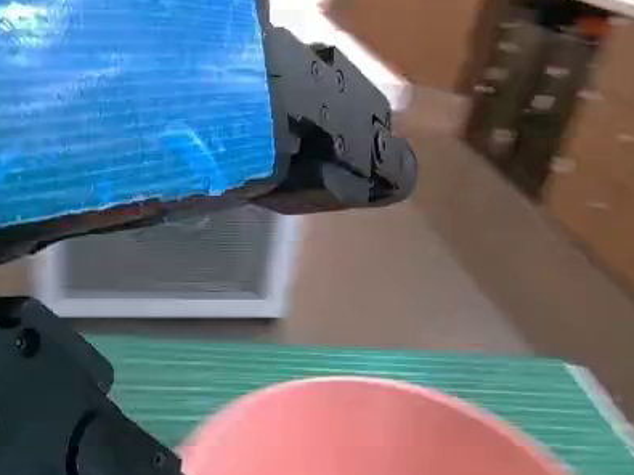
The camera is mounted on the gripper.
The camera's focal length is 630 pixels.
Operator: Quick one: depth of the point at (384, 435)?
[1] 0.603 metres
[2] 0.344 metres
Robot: [2] 0.344 metres
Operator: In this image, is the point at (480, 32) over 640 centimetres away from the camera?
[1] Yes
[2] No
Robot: [2] No
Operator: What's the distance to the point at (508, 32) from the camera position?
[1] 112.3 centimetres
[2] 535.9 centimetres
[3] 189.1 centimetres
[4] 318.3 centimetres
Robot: [4] 318.3 centimetres
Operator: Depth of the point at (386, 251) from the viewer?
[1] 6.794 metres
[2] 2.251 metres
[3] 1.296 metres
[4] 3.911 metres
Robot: [2] 2.251 metres
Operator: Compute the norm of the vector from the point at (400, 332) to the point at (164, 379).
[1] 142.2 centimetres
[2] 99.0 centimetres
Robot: [1] 142.2 centimetres
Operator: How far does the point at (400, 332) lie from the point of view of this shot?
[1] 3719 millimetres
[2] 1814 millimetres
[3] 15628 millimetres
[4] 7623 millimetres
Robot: [2] 1814 millimetres
